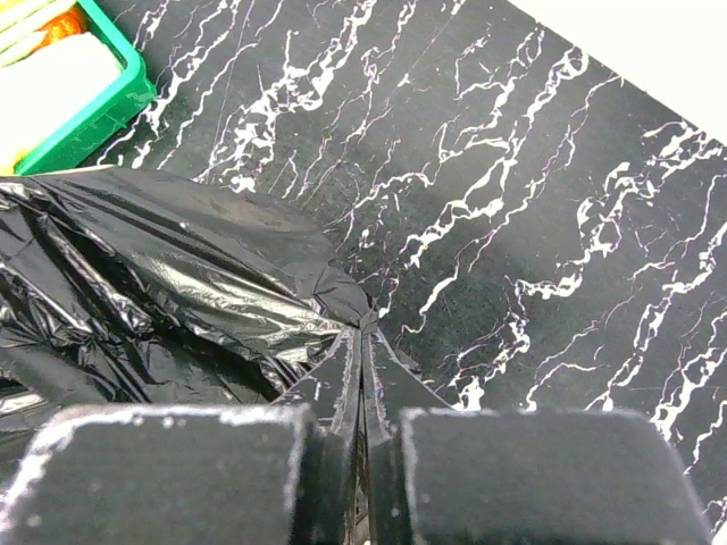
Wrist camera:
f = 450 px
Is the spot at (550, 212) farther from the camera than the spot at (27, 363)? Yes.
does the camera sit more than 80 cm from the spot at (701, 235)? No.
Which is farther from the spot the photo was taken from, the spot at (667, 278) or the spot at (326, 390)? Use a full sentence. Between the spot at (667, 278) and the spot at (326, 390), the one lying at greater depth is the spot at (667, 278).
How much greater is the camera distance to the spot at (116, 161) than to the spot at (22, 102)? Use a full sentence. Measured from the camera, the spot at (116, 161) sits behind the spot at (22, 102) by 6.8 cm.
